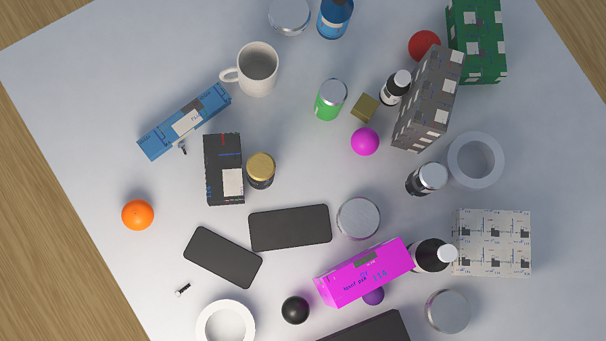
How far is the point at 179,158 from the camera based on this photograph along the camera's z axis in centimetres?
139.8

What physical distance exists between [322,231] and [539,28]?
0.628m

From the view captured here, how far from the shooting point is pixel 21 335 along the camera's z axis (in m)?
2.159

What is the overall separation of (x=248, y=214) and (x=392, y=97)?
0.361 metres

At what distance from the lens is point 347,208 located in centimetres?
136.9

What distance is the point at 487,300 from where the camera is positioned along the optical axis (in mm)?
1395

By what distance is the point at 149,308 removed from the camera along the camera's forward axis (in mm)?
1350

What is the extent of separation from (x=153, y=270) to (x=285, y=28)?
0.542 metres

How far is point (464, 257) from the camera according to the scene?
134.8 cm

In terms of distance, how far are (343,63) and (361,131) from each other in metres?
0.163

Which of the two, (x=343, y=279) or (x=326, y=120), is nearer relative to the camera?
(x=343, y=279)

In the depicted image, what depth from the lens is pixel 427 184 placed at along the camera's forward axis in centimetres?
128.6

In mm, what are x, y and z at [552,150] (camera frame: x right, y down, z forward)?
(511, -41, 1451)

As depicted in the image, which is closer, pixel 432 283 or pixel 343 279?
pixel 343 279

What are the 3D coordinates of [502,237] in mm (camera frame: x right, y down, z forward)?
(381, 129, 1359)

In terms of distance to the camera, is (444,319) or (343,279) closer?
(343,279)

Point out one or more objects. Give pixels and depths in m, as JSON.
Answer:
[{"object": "box", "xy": [184, 122], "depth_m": 1.375}, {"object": "ball", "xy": [295, 310], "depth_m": 1.314}]

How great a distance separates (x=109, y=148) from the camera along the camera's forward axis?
1.392 m
